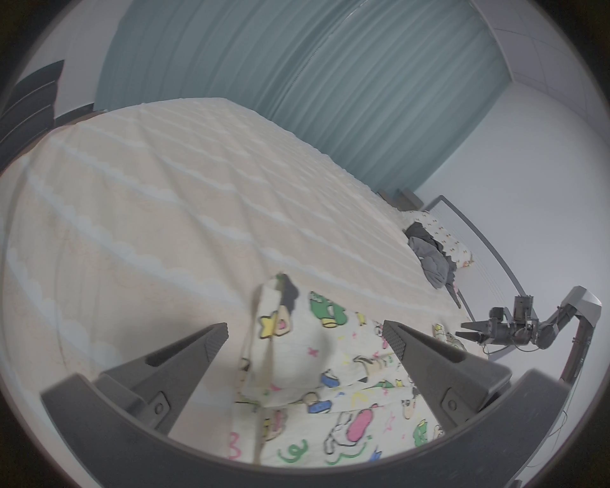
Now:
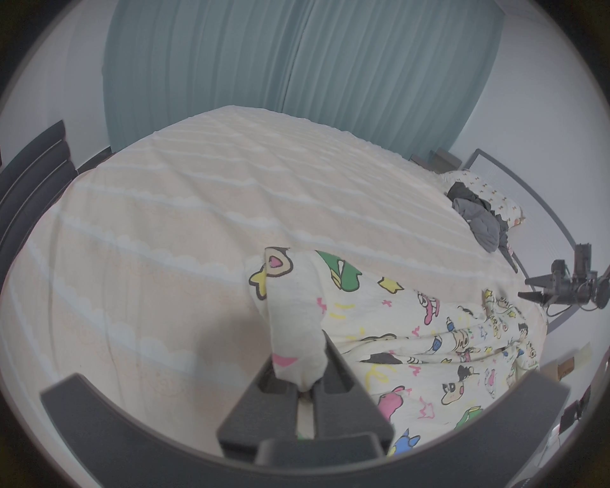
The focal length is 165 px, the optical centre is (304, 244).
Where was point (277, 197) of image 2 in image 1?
[253, 210]
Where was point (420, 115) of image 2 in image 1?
[397, 156]
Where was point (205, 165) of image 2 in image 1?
[185, 156]
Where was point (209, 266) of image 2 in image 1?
[176, 272]
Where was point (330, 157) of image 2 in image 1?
[307, 177]
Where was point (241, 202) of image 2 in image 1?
[216, 207]
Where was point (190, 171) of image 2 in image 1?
[169, 158]
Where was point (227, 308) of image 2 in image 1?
[192, 321]
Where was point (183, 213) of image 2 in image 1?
[154, 205]
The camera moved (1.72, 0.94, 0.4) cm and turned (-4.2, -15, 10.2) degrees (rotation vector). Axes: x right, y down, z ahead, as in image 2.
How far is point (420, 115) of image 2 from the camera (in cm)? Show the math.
Same point in image 1: (397, 156)
Lens distortion: too large to triangulate
Estimated depth ≈ 101.0 cm
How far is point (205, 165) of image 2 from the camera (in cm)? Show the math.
Same point in image 1: (185, 156)
Lens distortion: too large to triangulate
Estimated depth ≈ 24.4 cm
